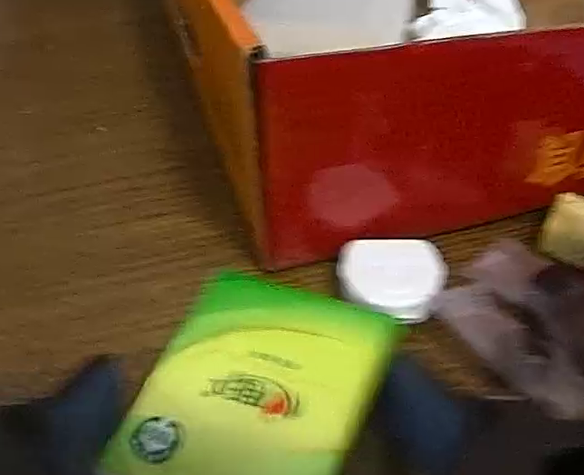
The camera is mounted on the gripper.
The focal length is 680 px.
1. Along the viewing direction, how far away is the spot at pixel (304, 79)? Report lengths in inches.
roughly 6.2 in
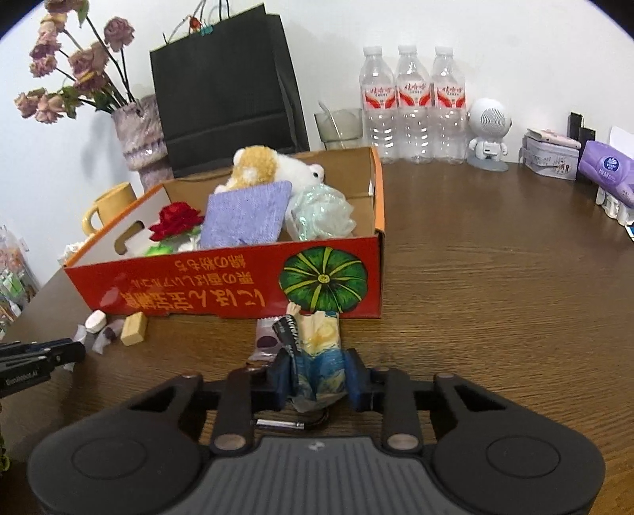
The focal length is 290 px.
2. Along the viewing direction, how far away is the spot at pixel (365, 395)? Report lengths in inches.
roughly 3.6 in
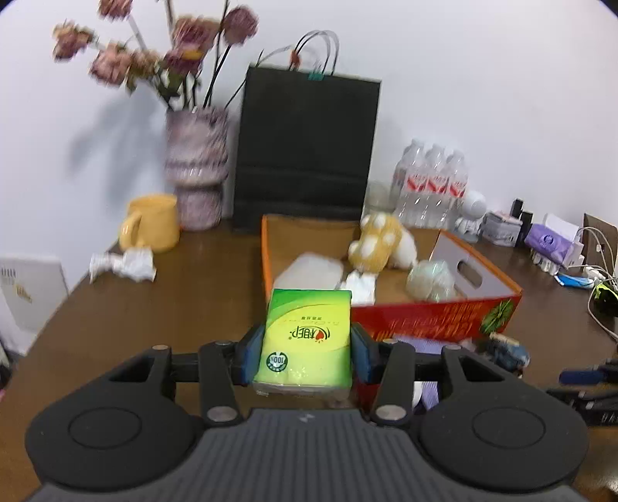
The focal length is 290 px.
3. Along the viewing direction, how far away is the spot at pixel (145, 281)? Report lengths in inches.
roughly 14.7 in
